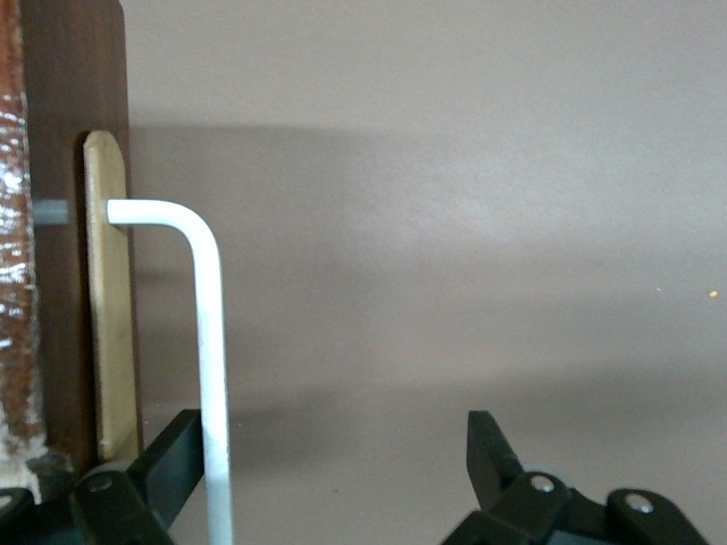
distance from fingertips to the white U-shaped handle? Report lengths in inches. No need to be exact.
Roughly 4 in
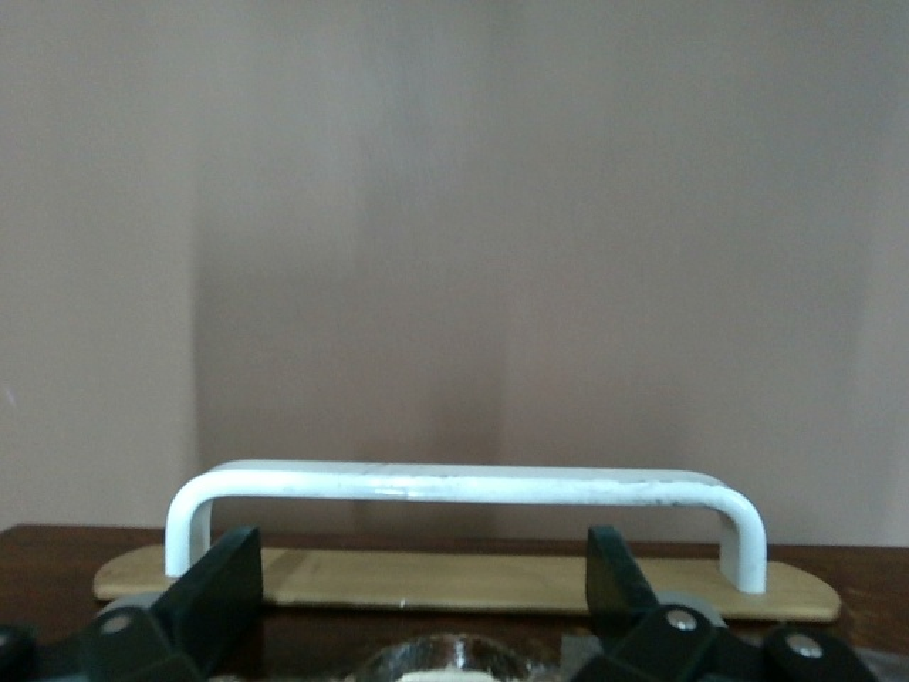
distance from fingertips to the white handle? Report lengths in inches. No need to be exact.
Roughly 2 in
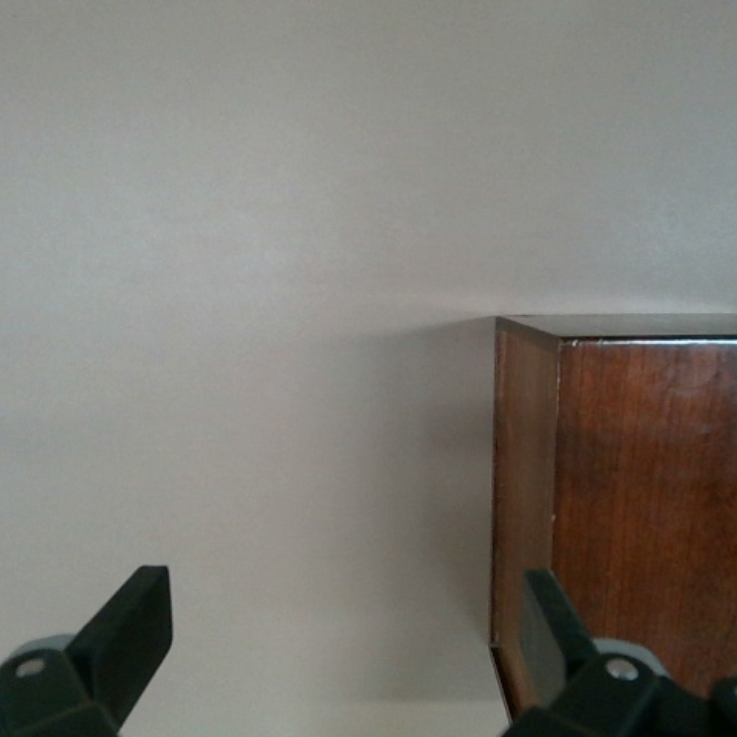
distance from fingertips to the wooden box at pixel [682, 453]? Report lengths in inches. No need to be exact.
Roughly 11 in
